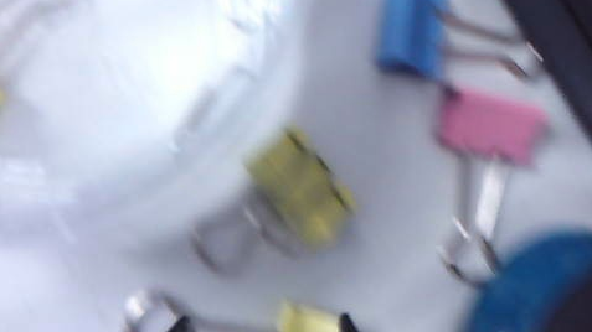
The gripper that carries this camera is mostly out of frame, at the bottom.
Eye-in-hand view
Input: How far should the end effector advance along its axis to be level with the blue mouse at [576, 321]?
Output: ~1.8 cm
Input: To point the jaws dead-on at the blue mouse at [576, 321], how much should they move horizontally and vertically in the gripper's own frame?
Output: right by 6.2 cm and down by 2.1 cm
